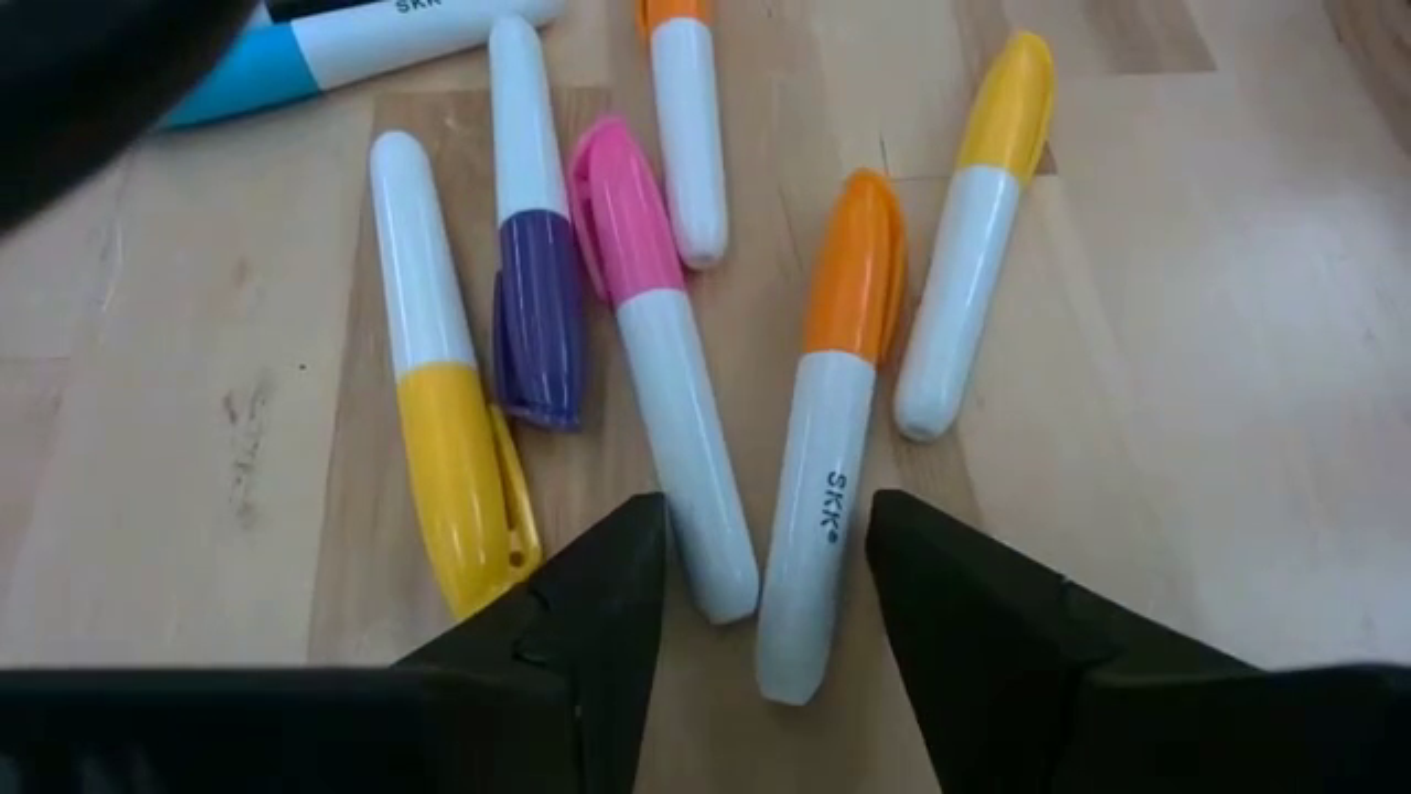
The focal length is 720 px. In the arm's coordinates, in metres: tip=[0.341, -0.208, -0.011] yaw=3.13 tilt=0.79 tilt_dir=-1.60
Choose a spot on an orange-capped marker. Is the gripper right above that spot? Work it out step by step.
Orange-capped marker: pixel (821, 442)
Spot straight below the gripper: (776, 528)
Offset right in the picture ≈ 0.006 m
Offset up in the picture ≈ 0.011 m
Picture right, in the arm's axes = (cos(yaw), sin(yaw)) = (cos(3.13), sin(3.13)) = (-1.000, 0.012)
Picture up, in the arm's axes = (-sin(yaw), cos(yaw)) = (-0.012, -1.000)
Move = offset right × picture right + offset up × picture up = 0.006 × (-1.000, 0.012) + 0.011 × (-0.012, -1.000) = (-0.006, -0.011) m
Target = tip + move = (0.341, -0.208) + (-0.006, -0.011) = (0.335, -0.219) m
Distance to move = √((-0.006)² + (-0.011)²) = 0.013 m
Lined up (within 0.02 m)? 0.013 < 0.02, so yes
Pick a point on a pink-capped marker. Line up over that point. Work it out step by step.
Pink-capped marker: pixel (660, 378)
Spot straight below the gripper: (776, 528)
Offset right in the picture ≈ -0.018 m
Offset up in the picture ≈ 0.021 m
Picture right, in the arm's axes = (cos(yaw), sin(yaw)) = (cos(3.13), sin(3.13)) = (-1.000, 0.012)
Picture up, in the arm's axes = (-sin(yaw), cos(yaw)) = (-0.012, -1.000)
Move = offset right × picture right + offset up × picture up = -0.018 × (-1.000, 0.012) + 0.021 × (-0.012, -1.000) = (0.018, -0.021) m
Target = tip + move = (0.341, -0.208) + (0.018, -0.021) = (0.359, -0.229) m
Distance to move = √(0.018² + (-0.021)²) = 0.028 m
Lined up before moving (within 0.02 m)? 0.028 ≥ 0.02, so no
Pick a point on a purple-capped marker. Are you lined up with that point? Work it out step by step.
Purple-capped marker: pixel (530, 287)
Spot straight below the gripper: (776, 528)
Offset right in the picture ≈ -0.038 m
Offset up in the picture ≈ 0.036 m
Picture right, in the arm's axes = (cos(yaw), sin(yaw)) = (cos(3.13), sin(3.13)) = (-1.000, 0.012)
Picture up, in the arm's axes = (-sin(yaw), cos(yaw)) = (-0.012, -1.000)
Move = offset right × picture right + offset up × picture up = -0.038 × (-1.000, 0.012) + 0.036 × (-0.012, -1.000) = (0.038, -0.036) m
Target = tip + move = (0.341, -0.208) + (0.038, -0.036) = (0.379, -0.244) m
Distance to move = √(0.038² + (-0.036)²) = 0.052 m
Lined up (within 0.02 m)? 0.052 ≥ 0.02, so no
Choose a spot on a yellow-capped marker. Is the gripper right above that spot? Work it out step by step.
Yellow-capped marker: pixel (448, 420)
Spot straight below the gripper: (776, 528)
Offset right in the picture ≈ -0.048 m
Offset up in the picture ≈ 0.013 m
Picture right, in the arm's axes = (cos(yaw), sin(yaw)) = (cos(3.13), sin(3.13)) = (-1.000, 0.012)
Picture up, in the arm's axes = (-sin(yaw), cos(yaw)) = (-0.012, -1.000)
Move = offset right × picture right + offset up × picture up = -0.048 × (-1.000, 0.012) + 0.013 × (-0.012, -1.000) = (0.048, -0.014) m
Target = tip + move = (0.341, -0.208) + (0.048, -0.014) = (0.389, -0.222) m
Distance to move = √(0.048² + (-0.014)²) = 0.050 m
Lined up (within 0.02 m)? 0.050 ≥ 0.02, so no
